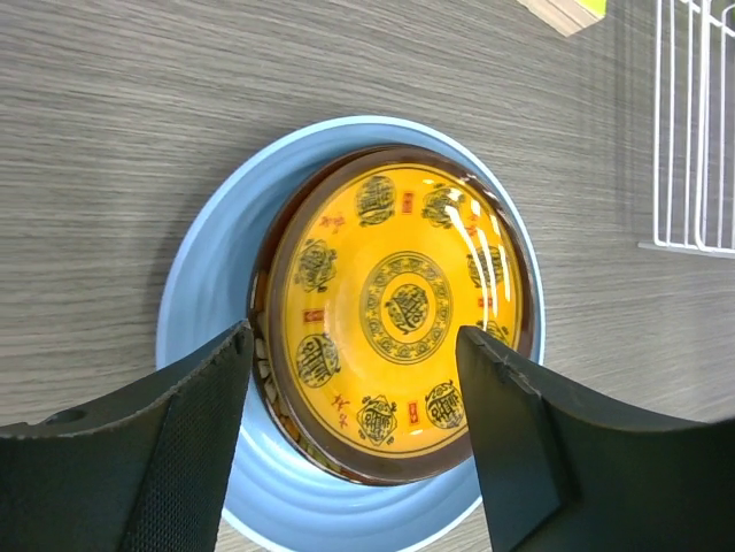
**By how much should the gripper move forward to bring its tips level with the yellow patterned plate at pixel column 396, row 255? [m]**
About 0.064 m along the axis.

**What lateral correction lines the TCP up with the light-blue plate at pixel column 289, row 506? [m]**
That's 0.030 m left.

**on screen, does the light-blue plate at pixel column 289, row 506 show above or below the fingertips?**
In the image, the light-blue plate at pixel column 289, row 506 is below the fingertips.

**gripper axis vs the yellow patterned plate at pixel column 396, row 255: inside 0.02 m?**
no

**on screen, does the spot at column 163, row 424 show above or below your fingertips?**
The spot at column 163, row 424 appears below the fingertips in the image.

